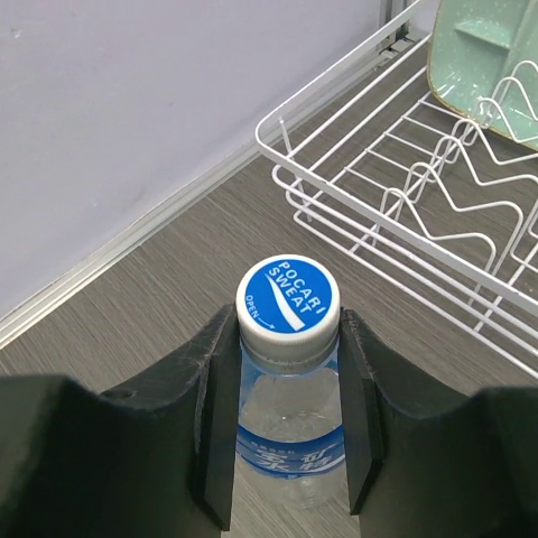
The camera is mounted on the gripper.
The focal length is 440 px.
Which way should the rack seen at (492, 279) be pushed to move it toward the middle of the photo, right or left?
left
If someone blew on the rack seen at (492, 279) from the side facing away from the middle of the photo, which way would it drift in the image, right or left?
left
